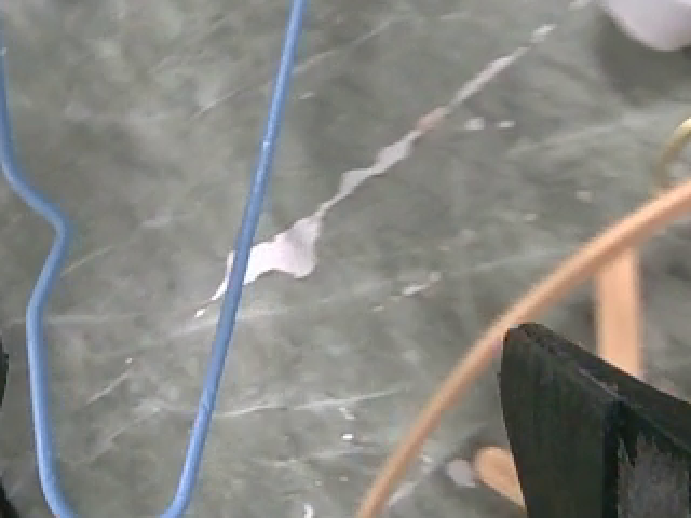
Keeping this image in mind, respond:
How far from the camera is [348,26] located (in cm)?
25.7

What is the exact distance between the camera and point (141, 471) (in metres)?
0.265

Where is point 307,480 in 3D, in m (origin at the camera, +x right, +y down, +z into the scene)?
(-0.011, 0.064, 0.248)

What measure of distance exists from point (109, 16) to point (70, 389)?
5.02 inches

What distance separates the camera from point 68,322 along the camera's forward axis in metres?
0.279

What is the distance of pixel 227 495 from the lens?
256mm

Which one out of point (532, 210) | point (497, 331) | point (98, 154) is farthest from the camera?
point (98, 154)

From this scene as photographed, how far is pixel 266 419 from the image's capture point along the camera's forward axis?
25.4 centimetres

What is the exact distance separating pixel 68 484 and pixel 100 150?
111mm

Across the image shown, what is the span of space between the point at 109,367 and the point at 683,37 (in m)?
0.193

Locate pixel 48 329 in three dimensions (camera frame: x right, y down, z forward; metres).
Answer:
(-0.100, 0.024, 0.281)

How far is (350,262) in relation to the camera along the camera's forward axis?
0.250 m

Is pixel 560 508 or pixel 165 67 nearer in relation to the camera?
pixel 560 508

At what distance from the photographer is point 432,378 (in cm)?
24.0

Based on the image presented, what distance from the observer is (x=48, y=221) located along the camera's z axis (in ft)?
0.937

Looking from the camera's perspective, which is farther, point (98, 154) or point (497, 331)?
point (98, 154)

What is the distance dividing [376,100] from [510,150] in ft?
0.139

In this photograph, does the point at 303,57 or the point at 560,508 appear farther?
the point at 303,57

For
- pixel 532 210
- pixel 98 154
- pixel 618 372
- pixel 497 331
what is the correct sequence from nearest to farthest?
pixel 618 372 < pixel 497 331 < pixel 532 210 < pixel 98 154

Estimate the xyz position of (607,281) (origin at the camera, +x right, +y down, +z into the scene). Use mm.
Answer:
(60, 5, 201)

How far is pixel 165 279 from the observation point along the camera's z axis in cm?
26.9

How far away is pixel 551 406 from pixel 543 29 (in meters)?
0.145

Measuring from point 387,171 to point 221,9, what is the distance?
0.260 feet
